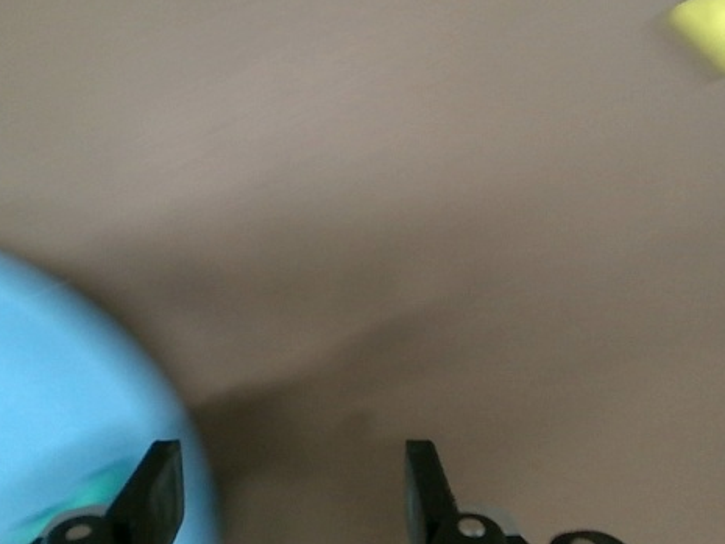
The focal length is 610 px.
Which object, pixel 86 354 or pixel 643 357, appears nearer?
pixel 86 354

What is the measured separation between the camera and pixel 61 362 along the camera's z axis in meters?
0.188

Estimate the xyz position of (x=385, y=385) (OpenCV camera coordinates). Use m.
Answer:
(0.008, 0.040, 0.219)

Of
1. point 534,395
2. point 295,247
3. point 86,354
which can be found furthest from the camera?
point 534,395

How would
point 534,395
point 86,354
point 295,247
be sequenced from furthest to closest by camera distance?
point 534,395 → point 295,247 → point 86,354

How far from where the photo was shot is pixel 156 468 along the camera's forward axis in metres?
0.142

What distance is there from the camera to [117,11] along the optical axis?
7.40 inches

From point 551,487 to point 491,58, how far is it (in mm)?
159

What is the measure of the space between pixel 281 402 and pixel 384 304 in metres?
0.050

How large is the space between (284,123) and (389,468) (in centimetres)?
12.8

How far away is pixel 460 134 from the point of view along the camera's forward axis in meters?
0.212

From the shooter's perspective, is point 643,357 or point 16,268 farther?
point 643,357

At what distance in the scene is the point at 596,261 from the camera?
227 mm

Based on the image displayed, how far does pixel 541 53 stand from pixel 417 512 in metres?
0.161

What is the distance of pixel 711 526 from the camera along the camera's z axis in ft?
0.812

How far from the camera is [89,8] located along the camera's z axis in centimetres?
18.6

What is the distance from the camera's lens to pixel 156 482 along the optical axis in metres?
0.138

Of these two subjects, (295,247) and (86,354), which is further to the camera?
(295,247)

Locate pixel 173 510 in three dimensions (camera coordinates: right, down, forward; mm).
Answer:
(-47, 60, 152)

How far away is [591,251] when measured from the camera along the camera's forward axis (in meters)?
0.226

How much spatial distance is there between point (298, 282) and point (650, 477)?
15.6cm

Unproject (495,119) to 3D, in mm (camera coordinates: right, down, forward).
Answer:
(47, -54, 214)

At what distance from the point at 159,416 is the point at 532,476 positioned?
137mm
